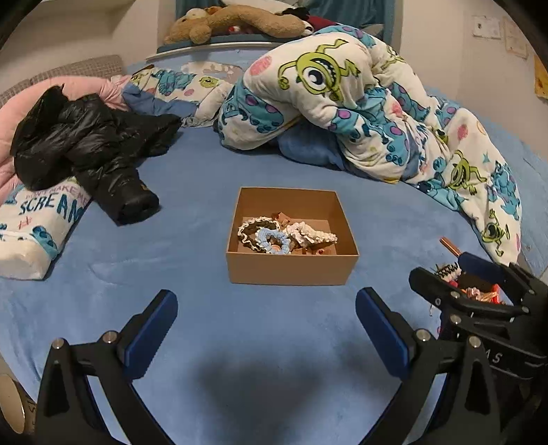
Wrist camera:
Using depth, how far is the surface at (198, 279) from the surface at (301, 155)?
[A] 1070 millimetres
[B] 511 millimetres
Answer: [B] 511 millimetres
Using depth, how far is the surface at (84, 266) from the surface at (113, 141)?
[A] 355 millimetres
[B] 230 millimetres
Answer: [A] 355 millimetres
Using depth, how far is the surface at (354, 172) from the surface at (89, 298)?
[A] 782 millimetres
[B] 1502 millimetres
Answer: [A] 782 millimetres
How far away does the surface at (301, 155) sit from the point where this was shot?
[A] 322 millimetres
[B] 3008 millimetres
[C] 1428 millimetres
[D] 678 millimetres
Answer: [D] 678 millimetres
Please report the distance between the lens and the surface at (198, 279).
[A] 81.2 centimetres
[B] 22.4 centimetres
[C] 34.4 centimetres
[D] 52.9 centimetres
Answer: [C] 34.4 centimetres
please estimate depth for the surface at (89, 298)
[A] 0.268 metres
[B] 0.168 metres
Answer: [A] 0.268 metres
